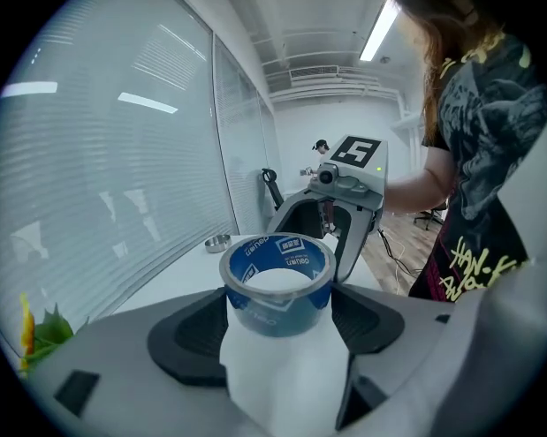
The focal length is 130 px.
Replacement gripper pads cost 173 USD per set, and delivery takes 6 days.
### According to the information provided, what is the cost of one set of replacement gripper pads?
One set of replacement gripper pads costs 173 USD.

### Tell me which of the tape seen at (277, 282) and pixel (157, 224) sits nearer to the lens.
The tape seen at (277, 282) is in front.

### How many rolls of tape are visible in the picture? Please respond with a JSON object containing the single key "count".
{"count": 1}

### depth from camera for pixel (400, 252)
Maybe 1.28 m.

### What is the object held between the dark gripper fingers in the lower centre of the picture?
It is a roll of tape with a blue inner core.

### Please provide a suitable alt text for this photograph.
A wide-angle view from a gripper at a white table in a bright room, with a second gripper device opposite and a person in a dark printed shirt standing at the right.

